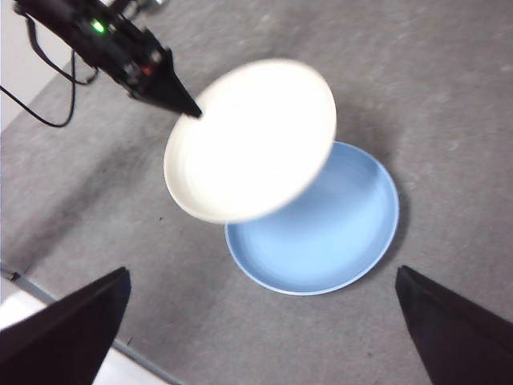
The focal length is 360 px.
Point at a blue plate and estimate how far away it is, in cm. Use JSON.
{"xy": [329, 233], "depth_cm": 41.8}
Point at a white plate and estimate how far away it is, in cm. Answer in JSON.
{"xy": [250, 140], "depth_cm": 39.5}
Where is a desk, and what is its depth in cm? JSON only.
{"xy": [449, 120], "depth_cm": 44.9}
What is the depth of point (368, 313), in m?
0.36
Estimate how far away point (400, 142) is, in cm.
45.5
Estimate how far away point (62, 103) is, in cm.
72.8
